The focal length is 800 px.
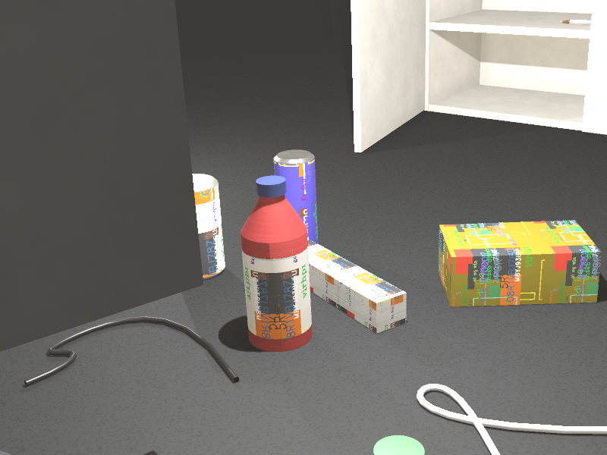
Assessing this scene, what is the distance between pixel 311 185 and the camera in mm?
1030

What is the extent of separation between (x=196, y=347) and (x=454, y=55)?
1.205 metres

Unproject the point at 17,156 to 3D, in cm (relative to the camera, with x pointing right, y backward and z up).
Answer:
(-19.4, -54.1, 4.8)

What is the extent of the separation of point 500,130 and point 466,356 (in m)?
0.892

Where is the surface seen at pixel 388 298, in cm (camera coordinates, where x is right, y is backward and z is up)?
(9.1, -85.1, -7.6)

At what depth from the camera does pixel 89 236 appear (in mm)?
588

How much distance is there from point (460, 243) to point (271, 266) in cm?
24.5

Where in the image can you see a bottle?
(276, 271)

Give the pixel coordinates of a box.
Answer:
[518,263]

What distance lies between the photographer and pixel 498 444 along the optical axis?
0.671m

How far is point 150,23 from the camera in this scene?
571 mm

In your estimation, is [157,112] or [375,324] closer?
[157,112]

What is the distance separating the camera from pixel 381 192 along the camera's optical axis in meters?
1.286

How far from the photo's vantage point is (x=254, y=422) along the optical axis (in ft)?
2.349

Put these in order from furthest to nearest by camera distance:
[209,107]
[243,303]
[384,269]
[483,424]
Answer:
[209,107], [384,269], [243,303], [483,424]

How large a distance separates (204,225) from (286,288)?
21.1cm

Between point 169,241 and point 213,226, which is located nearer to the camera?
point 169,241

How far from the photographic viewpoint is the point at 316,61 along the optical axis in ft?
8.025

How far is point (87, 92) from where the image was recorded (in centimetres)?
55.8
